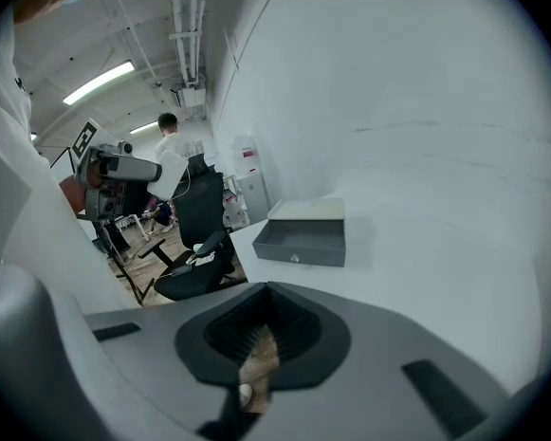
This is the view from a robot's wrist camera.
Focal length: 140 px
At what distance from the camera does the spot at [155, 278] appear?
51.4 in.

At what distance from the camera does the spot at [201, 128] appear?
131.7 in.

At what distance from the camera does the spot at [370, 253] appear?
11.6 in.

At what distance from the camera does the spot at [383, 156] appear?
17.2 in.

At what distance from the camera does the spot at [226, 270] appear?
30.4 in.

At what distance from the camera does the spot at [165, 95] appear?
63.3 in.

